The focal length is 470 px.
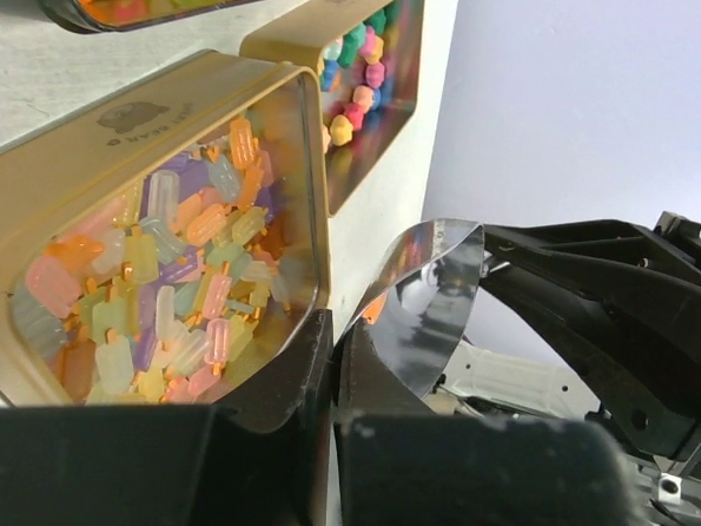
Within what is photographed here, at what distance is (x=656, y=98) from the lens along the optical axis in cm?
66.2

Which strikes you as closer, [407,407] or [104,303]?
[407,407]

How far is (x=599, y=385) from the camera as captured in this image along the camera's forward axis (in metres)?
0.20

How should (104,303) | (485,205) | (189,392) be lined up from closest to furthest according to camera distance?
1. (104,303)
2. (189,392)
3. (485,205)

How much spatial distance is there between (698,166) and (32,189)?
0.82m

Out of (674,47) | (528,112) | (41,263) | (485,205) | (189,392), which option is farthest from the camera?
(485,205)

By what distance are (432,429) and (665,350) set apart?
19.5 cm

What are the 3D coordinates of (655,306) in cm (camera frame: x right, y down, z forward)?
(11.8, 1.7, 17.6)

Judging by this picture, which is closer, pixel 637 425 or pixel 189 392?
pixel 637 425

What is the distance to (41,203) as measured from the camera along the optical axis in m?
0.14

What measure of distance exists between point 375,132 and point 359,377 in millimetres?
354

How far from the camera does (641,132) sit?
0.69 metres

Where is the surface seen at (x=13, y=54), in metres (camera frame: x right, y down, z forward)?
(-0.115, -0.071, 0.159)

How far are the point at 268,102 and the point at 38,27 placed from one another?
0.12 m

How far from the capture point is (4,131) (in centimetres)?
16.3

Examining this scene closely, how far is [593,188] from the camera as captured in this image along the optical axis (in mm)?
749

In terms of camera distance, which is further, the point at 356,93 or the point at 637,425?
the point at 356,93

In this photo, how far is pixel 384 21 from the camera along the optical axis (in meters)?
0.40

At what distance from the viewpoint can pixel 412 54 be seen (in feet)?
1.36

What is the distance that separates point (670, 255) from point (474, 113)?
629 mm

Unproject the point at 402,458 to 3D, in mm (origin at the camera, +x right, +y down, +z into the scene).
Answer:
(3, 13, 31)

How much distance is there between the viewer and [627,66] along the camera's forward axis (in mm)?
660

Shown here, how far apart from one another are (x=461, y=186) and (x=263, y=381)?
31.43 inches
